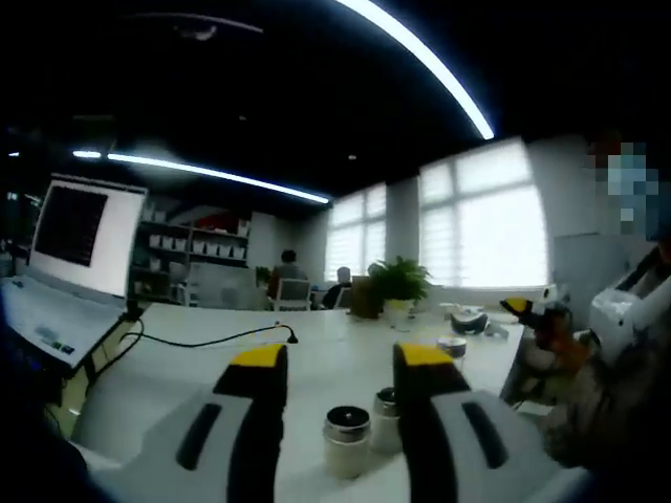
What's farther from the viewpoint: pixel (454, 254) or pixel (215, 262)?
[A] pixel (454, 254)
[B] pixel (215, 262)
B
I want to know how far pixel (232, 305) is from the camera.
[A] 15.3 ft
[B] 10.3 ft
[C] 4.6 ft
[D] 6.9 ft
C
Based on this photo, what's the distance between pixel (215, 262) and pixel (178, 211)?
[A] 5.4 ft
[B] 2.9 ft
A
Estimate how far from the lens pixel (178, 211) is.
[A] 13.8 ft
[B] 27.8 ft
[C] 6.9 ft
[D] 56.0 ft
A
